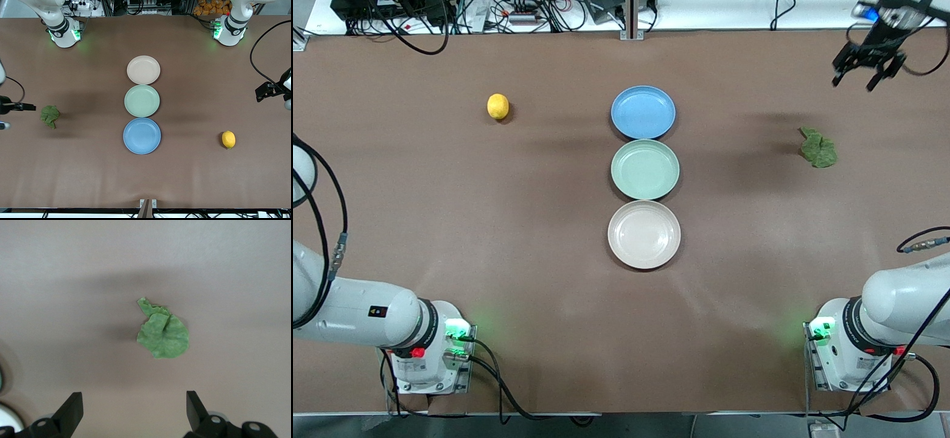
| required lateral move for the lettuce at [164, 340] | right |
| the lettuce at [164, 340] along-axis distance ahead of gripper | 0.213 m |
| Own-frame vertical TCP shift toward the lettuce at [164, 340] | up |
